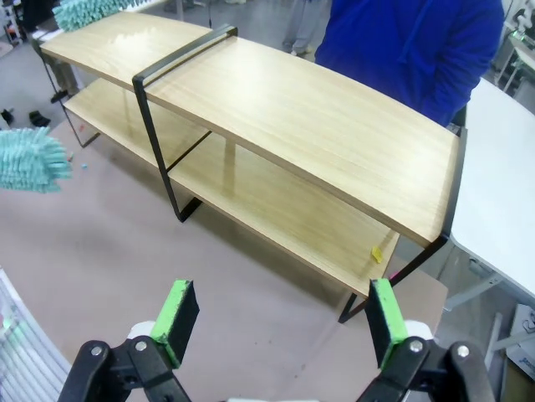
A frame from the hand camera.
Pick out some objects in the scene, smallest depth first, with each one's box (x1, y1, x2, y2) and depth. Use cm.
1. teal microfiber duster: [0, 127, 72, 193]; 34.0 cm
2. white folding table: [446, 80, 535, 363]; 72.2 cm

